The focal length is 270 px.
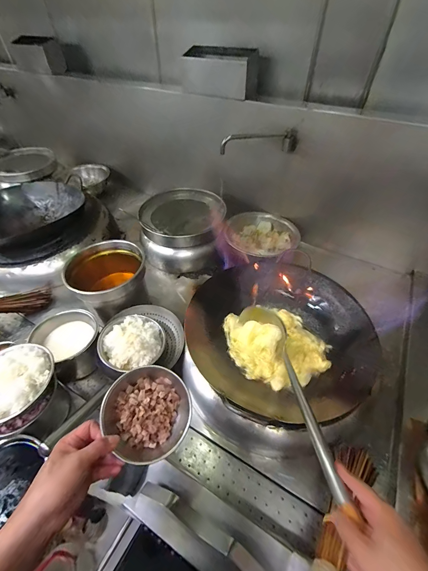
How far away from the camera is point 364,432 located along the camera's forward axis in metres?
0.659

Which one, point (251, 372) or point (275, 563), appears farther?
point (251, 372)

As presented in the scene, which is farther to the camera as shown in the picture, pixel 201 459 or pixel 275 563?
pixel 201 459

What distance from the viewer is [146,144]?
4.813 ft

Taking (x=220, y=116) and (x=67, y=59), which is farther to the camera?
(x=67, y=59)

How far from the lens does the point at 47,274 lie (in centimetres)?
101.4

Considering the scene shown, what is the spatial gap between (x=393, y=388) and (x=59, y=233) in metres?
1.213

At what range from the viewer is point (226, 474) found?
60.5 cm

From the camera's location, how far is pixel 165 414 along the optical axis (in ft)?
1.469

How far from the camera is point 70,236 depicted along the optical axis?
104.6 centimetres

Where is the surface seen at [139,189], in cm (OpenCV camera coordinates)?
(-42.7, -54.9, 152.6)

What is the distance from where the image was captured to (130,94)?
4.082 ft

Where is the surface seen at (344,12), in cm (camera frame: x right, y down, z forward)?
(40.1, -83.8, 81.9)

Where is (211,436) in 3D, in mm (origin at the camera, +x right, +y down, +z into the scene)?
(-6, 385, 680)

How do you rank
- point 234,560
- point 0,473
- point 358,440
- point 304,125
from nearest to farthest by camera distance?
point 234,560 < point 0,473 < point 358,440 < point 304,125

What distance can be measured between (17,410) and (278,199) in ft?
3.482

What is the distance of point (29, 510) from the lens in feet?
1.025

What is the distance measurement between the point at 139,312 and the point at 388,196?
96.5cm

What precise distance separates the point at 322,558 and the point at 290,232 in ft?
3.210

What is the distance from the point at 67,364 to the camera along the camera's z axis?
0.773 meters

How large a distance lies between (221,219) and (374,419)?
2.525 feet

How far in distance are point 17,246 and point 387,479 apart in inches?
50.47

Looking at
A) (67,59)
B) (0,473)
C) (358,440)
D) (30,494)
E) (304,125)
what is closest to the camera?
(30,494)
